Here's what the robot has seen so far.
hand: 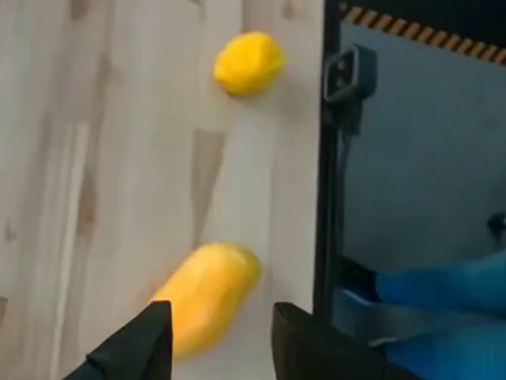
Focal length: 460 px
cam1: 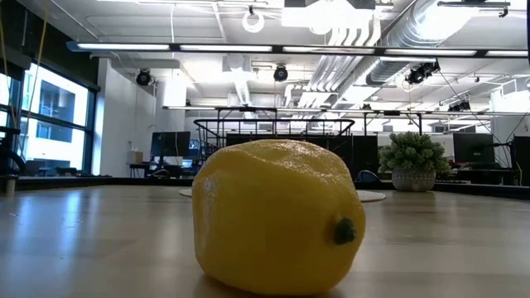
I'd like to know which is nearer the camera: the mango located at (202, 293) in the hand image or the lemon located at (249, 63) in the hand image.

In the comparison between the mango located at (202, 293) in the hand image and the lemon located at (249, 63) in the hand image, the closer to the camera is the mango.

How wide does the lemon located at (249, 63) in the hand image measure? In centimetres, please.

The real-world width of the lemon located at (249, 63) in the hand image is close to 6.2 cm.

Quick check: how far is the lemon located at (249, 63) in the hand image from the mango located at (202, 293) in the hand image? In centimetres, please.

A string stretched from the lemon located at (249, 63) in the hand image to the mango located at (202, 293) in the hand image would measure 20.8 cm.

